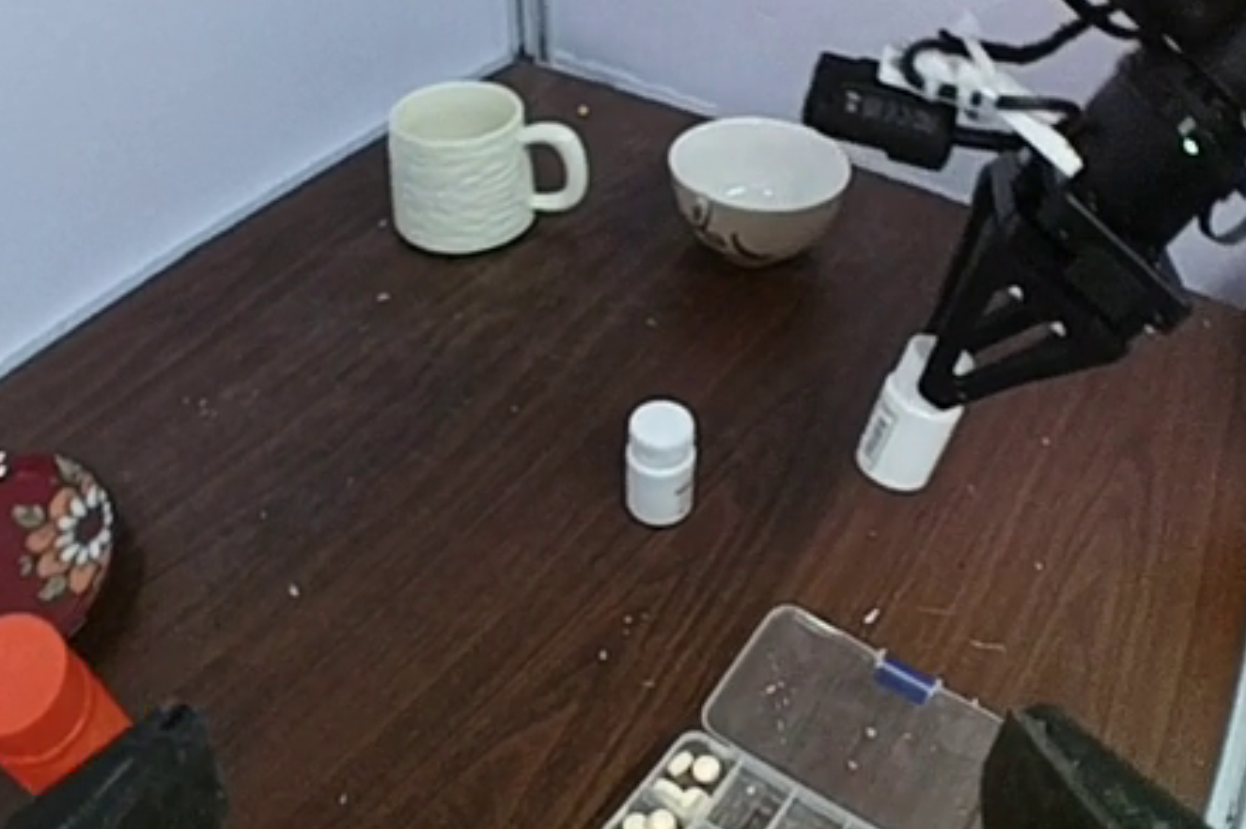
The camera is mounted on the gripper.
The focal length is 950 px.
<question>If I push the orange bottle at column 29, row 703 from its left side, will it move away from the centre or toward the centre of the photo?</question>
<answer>toward the centre</answer>
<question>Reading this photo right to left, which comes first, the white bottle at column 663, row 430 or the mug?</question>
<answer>the white bottle</answer>
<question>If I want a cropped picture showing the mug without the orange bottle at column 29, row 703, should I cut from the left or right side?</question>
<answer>left</answer>
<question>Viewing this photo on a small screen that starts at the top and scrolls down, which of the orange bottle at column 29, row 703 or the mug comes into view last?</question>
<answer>the orange bottle</answer>
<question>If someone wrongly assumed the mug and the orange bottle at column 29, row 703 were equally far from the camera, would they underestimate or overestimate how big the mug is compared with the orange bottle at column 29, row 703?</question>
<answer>underestimate</answer>
